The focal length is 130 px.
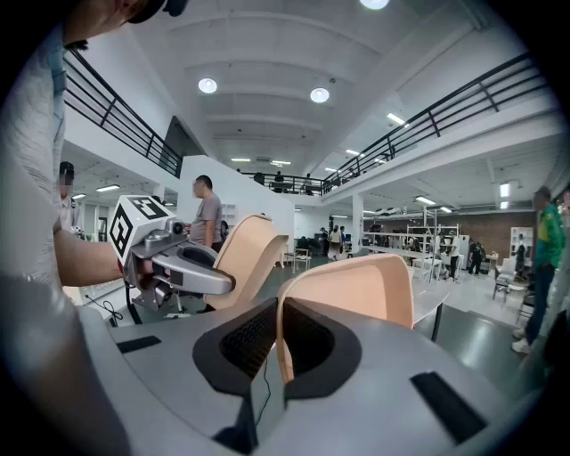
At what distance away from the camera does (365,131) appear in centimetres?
339.0

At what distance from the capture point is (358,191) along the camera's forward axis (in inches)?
135.81

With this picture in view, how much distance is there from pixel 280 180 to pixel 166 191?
4.205 metres

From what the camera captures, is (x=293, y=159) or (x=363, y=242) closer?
(x=363, y=242)

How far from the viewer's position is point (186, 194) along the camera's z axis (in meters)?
3.397

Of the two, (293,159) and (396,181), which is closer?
(396,181)

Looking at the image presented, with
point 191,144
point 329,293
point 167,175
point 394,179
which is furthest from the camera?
point 191,144

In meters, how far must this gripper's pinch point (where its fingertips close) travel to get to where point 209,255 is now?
0.134

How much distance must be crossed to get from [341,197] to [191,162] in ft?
16.477

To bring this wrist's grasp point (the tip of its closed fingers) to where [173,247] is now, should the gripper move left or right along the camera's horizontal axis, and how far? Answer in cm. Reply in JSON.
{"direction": "left", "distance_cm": 15.5}

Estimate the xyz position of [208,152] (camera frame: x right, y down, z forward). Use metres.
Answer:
(-2.962, -3.119, 4.511)

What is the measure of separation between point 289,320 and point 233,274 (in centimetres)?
9.7

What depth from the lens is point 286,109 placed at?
3568 millimetres

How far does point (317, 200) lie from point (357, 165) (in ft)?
7.634

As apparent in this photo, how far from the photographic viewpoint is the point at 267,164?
5779mm

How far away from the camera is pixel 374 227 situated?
335.3 cm

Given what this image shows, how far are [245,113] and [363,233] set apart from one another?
5462 millimetres

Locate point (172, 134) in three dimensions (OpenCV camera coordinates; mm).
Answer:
(-3529, -3088, 2976)

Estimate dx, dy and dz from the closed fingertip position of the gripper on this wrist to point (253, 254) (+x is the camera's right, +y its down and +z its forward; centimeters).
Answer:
(-2.9, -2.5, 5.2)

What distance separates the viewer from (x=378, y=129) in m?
3.152

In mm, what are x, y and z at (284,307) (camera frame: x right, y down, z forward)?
(1, 61, 98)

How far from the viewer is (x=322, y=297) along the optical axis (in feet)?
0.415

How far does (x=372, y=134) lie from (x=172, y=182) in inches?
254.74

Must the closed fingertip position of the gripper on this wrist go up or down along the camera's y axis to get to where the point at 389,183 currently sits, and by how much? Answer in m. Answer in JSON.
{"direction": "up", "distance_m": 1.169}

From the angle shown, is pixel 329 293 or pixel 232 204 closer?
pixel 329 293

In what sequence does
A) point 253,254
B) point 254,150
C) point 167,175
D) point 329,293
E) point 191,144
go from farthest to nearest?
point 254,150, point 191,144, point 167,175, point 253,254, point 329,293

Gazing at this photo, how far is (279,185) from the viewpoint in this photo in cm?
547.1
